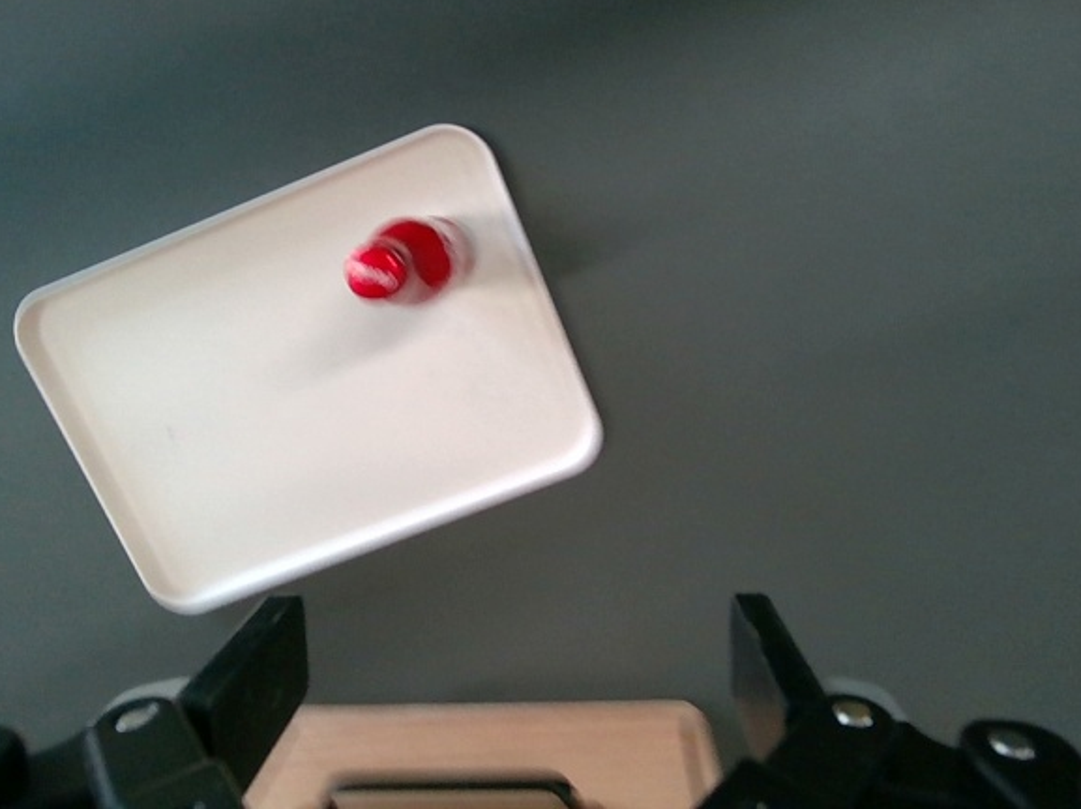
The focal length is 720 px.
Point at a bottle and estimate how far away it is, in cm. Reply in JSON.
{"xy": [411, 257], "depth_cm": 42.2}
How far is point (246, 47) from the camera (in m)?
0.497
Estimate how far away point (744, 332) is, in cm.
52.9
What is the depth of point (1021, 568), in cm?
56.3
